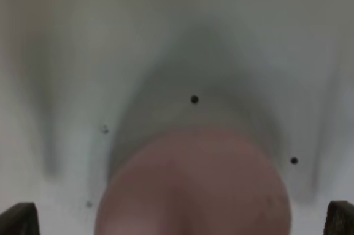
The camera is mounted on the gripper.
gripper tip distance to the peach seen at (194, 207) = 1.0 centimetres
